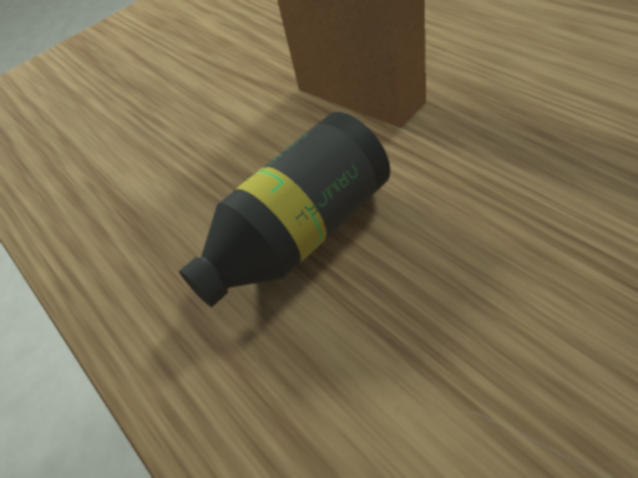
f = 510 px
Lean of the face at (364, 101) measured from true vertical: 0 deg
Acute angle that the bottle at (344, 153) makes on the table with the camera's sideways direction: 46 deg
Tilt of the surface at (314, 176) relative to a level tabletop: 31 deg
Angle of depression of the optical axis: 50 deg
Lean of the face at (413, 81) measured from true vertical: 0 deg
